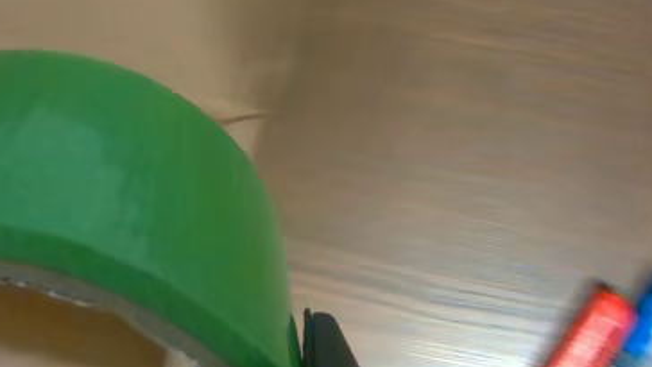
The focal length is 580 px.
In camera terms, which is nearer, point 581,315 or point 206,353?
point 206,353

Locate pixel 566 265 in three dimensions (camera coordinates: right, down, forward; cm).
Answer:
(15.4, 5.2, 39.3)

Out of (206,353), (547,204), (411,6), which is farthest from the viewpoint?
(547,204)

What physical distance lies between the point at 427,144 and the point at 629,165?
0.13 m

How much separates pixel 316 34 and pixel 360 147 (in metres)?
0.08

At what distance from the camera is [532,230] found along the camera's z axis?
0.39 meters

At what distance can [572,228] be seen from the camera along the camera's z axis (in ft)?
1.28

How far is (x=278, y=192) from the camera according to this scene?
369mm

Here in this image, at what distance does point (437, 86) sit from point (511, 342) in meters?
0.17

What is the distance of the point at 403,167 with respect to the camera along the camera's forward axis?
0.37m

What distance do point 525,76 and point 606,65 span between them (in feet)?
0.17

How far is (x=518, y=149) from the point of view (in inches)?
14.92

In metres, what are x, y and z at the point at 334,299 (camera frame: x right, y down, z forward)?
(0.004, 0.074, 0.382)

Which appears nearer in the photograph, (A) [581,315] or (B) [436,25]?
(B) [436,25]

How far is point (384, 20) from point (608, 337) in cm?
25.1

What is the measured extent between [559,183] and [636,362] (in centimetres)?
12.8

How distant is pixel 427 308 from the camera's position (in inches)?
15.32

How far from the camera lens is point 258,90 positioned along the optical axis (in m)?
0.36

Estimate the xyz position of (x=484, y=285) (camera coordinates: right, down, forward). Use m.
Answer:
(0.101, 0.065, 0.390)

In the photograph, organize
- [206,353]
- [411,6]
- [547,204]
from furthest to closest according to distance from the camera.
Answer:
[547,204], [411,6], [206,353]

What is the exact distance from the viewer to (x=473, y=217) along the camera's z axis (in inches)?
15.07

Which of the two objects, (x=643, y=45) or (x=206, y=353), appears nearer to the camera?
(x=206, y=353)

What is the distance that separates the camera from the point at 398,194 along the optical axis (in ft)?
1.23
